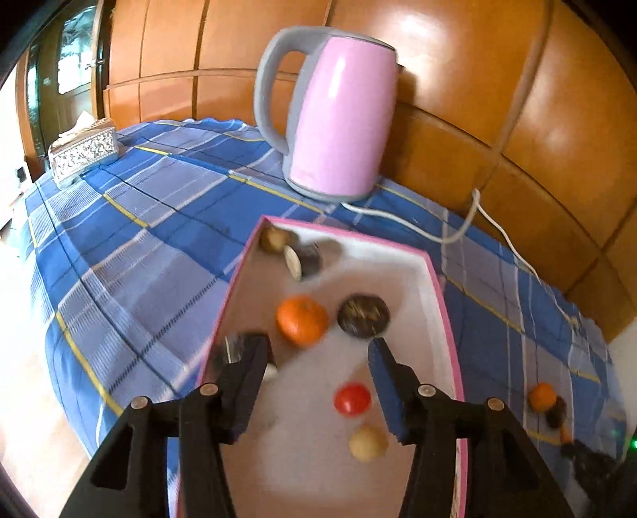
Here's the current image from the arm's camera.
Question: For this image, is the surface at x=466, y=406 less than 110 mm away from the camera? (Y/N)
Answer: Y

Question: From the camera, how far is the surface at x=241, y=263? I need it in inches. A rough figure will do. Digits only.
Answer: 8

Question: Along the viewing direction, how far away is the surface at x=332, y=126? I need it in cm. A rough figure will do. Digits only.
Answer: 26

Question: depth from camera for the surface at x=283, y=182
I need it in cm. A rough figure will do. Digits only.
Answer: 35

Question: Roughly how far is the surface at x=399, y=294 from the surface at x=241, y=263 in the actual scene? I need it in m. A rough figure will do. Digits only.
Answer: 0.16

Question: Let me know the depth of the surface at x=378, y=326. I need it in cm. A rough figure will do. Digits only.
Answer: 19

